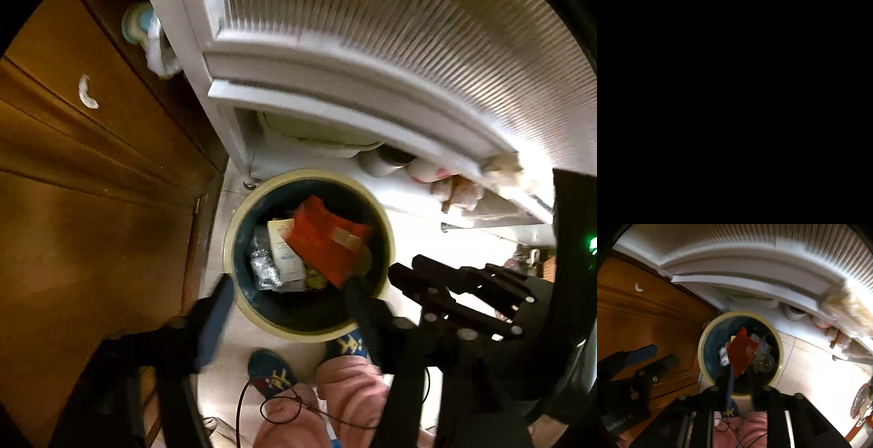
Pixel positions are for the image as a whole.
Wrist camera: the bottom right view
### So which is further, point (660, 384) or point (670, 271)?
I think point (660, 384).

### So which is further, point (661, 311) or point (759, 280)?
I think point (661, 311).

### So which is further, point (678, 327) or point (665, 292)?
I think point (678, 327).

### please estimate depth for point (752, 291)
That's 14.5 cm.

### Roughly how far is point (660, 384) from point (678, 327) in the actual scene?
Roughly 21.7 cm.

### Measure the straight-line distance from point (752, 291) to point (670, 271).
About 18.9 cm apart.

